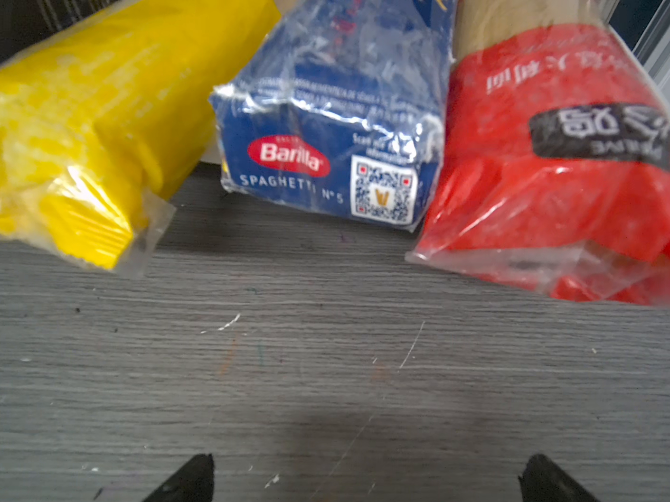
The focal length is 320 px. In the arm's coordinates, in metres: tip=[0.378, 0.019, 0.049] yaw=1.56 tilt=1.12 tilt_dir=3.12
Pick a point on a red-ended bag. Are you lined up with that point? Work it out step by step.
Red-ended bag: at (567, 210)
Spot straight below the gripper: (365, 489)
Gap right in the image ≈ 0.048 m
Gap up in the image ≈ 0.044 m
Image right, in the arm's axes = (cos(yaw), sin(yaw)) = (cos(1.56), sin(1.56)) = (0.011, 1.000)
Image up, in the arm's axes = (-sin(yaw), cos(yaw)) = (-1.000, 0.011)
Move = gap right * image right + gap up * image up = 0.048 * (0.011, 1.000) + 0.044 * (-1.000, 0.011) = (-0.043, 0.048) m
Goal = tip + move = (0.378, 0.019) + (-0.043, 0.048) = (0.335, 0.067) m
Length of the move = sqrt((-0.043)^2 + 0.048^2) = 0.064 m
Lined up (within 0.02 m)? 0.064 >= 0.02, so no
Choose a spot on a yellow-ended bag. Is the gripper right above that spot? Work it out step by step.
Yellow-ended bag: at (73, 137)
Spot straight below the gripper: (365, 489)
Gap right in the image ≈ -0.079 m
Gap up in the image ≈ 0.064 m
Image right, in the arm's axes = (cos(yaw), sin(yaw)) = (cos(1.56), sin(1.56)) = (0.011, 1.000)
Image up, in the arm's axes = (-sin(yaw), cos(yaw)) = (-1.000, 0.011)
Move = gap right * image right + gap up * image up = -0.079 * (0.011, 1.000) + 0.064 * (-1.000, 0.011) = (-0.065, -0.078) m
Goal = tip + move = (0.378, 0.019) + (-0.065, -0.078) = (0.313, -0.059) m
Length of the move = sqrt((-0.065)^2 + (-0.078)^2) = 0.102 m
Lined up (within 0.02 m)? 0.102 >= 0.02, so no
